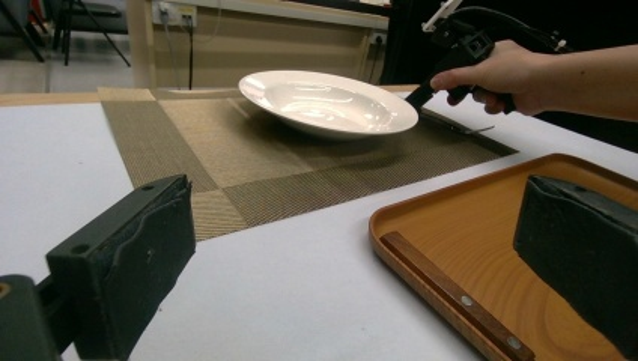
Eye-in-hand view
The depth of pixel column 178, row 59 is 142 cm.
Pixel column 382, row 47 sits 210 cm from the camera.
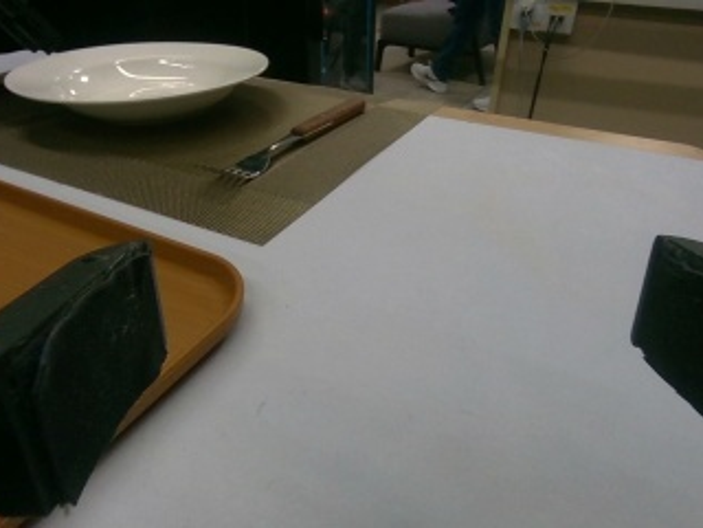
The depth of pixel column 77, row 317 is 6 cm.
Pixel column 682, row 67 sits 123 cm from the camera.
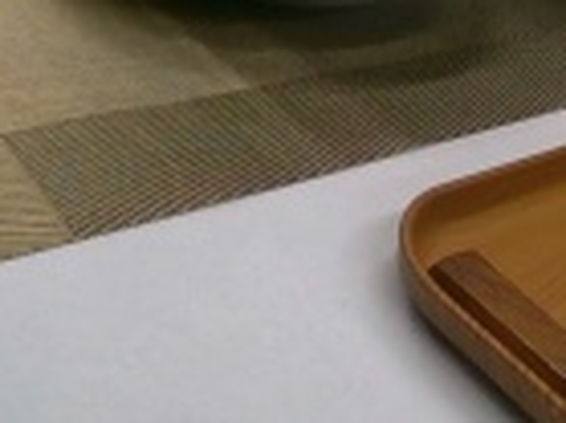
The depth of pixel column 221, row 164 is 26 cm.
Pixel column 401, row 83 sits 32 cm from the camera.
